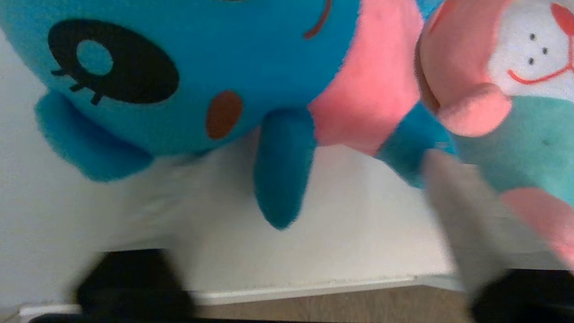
**The pink toy near column 531, row 134 to the point at column 425, row 234, how far? Answer in centimetres. Just the number.**
8.1

**Who's farther from the camera here, the point at column 350, row 303 or the pink toy near column 531, row 134?**
point at column 350, row 303

**For this image, is the camera closer to the point at column 348, row 261 or not, when compared with the point at column 425, row 234? Write 1 for yes and 0 for no.**
1

**Relative to the camera, is the point at column 36, row 217 nearer than the point at column 531, row 129? Write 1 for yes and 0 for no.**
1

